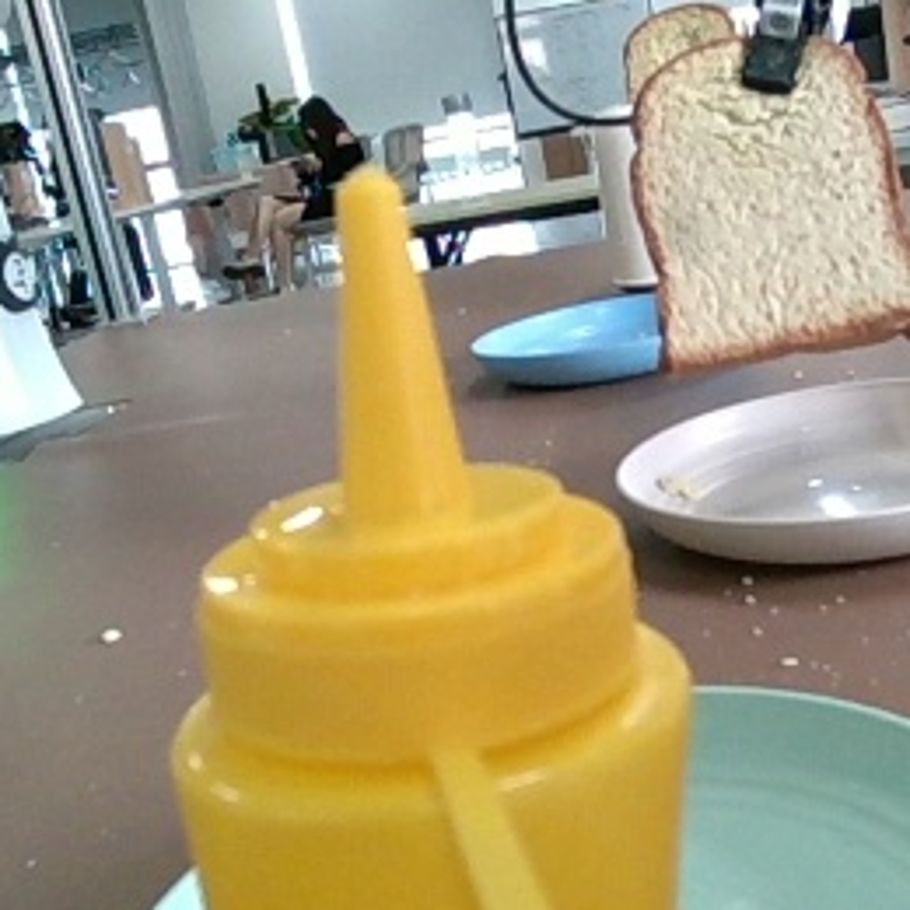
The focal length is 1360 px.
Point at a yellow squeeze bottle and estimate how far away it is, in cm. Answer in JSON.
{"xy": [428, 603], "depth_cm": 9.8}
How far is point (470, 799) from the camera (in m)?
0.096
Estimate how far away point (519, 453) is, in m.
0.747
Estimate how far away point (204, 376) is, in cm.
119.1
